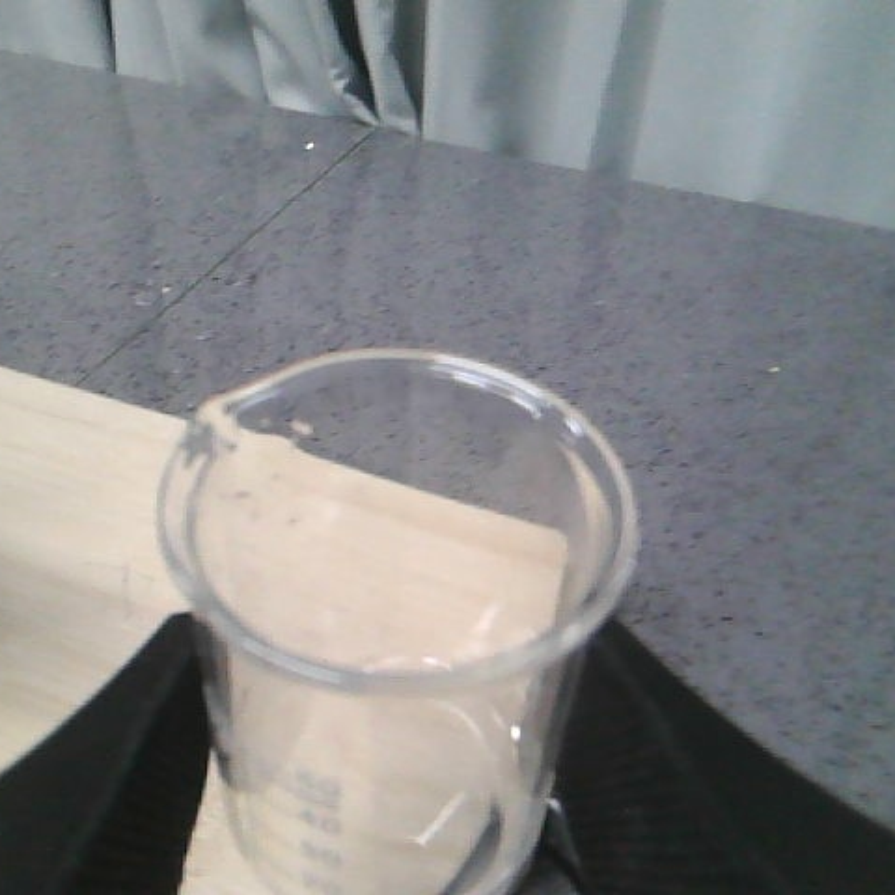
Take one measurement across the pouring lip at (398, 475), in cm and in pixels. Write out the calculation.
True span ≈ 4.0 cm
Opposite edges: (398, 349), (398, 694)
Apparent span = 694 - 349 = 345 px
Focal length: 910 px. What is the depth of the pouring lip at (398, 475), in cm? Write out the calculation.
Distance = focal length × true span / apparent span = 910 × 4.0 / 345 = 10.6 cm
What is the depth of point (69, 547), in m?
0.270
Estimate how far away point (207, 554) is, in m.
0.120
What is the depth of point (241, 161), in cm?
54.0
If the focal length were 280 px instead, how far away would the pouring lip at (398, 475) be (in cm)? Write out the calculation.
Distance = focal length × true span / apparent span = 280 × 4.0 / 345 = 3.2 cm
